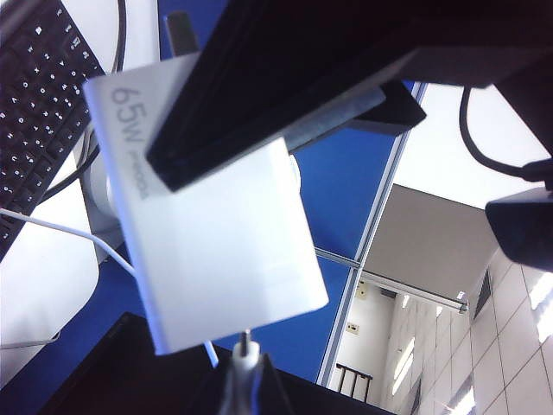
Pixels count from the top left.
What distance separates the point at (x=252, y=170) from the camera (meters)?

approx. 0.097 meters

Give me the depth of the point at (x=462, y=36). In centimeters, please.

approx. 7.0 centimeters

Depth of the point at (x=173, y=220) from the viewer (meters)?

approx. 0.095 meters

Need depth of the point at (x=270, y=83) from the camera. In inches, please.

approx. 3.3 inches

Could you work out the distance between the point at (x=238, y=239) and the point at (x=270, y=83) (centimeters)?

approx. 3.8 centimeters

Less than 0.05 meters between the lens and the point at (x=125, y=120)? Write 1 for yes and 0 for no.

0

